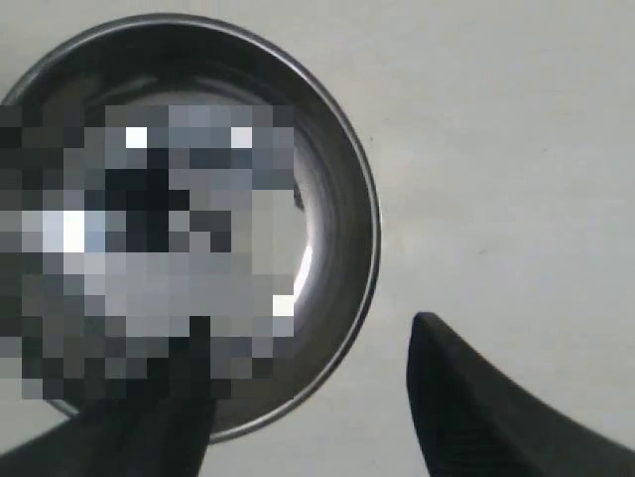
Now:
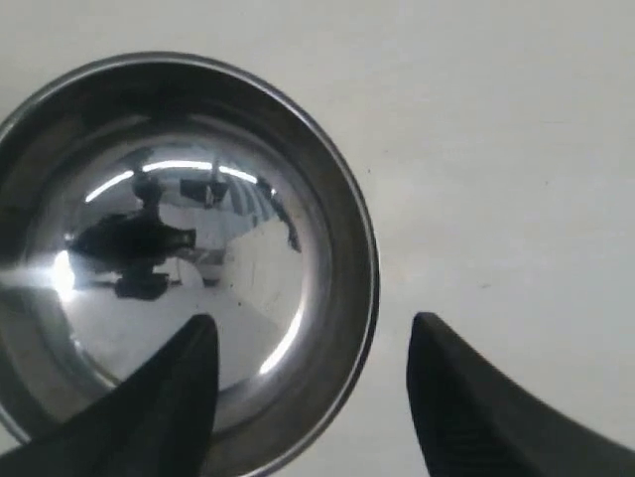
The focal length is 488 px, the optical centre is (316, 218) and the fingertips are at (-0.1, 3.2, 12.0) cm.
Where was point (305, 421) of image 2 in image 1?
[304, 375]
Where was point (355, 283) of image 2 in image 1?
[357, 242]
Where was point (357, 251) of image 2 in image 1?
[359, 211]
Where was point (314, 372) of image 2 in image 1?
[314, 329]
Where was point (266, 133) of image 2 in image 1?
[271, 95]
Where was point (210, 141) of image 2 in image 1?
[216, 104]
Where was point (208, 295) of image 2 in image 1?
[216, 255]
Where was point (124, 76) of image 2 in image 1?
[135, 36]
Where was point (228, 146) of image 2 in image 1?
[233, 109]
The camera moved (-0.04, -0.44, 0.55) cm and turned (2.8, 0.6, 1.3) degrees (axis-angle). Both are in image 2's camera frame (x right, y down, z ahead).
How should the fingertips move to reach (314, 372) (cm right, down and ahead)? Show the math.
In image 1: (314, 329)
Lens distortion: small
Without the rotation = (314, 329) rotated by (-2.8, -0.6, -1.3) degrees = (312, 354)
Shift in y = 354 − 372 = -18 px
Pixels from centre = 354 − 218 = 136 px
Depth = (focal length × move down − pixels from centre × move ahead) / shift = (488 × (-0.44) − 136 × 0.55) / (-18) = (-214.72 − 74.8) / (-18) = -289.52 / (-18) = 16.1 cm
Right of the camera = (x − centre x) × depth / focal length = (314 − 316) × 16.1 / 488 = -0.1 cm
Down from the camera = (y − centre y) × depth / focal length = (372 − 218) × 16.1 / 488 = 5.1 cm
From the fingertips = (right, down, depth) − fingertips = (-0.1, 5.1, 16.1) − (-0.1, 3.2, 12.0) = (0.0, 1.9, 4.1) cm
Between the fingers? no
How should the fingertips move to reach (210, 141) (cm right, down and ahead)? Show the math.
In image 1: (216, 104)
Lens distortion: small
Without the rotation = (216, 104) rotated by (-2.8, -0.6, -1.3) degrees = (209, 131)
Shift in y = 131 − 141 = -10 px
Pixels from centre = 131 − 218 = -87 px
Depth = (focal length × move down − pixels from centre × move ahead) / shift = (488 × (-0.44) − (-87) × 0.55) / (-10) = (-214.72 − (-47.85)) / (-10) = -166.87 / (-10) = 16.7 cm
Right of the camera = (x − centre x) × depth / focal length = (210 − 316) × 16.7 / 488 = -3.6 cm
Down from the camera = (y − centre y) × depth / focal length = (141 − 218) × 16.7 / 488 = -2.6 cm
From the fingertips = (right, down, depth) − fingertips = (-3.6, -2.6, 16.7) − (-0.1, 3.2, 12.0) = (-3.5, -5.8, 4.7) cm
Between the fingers? no
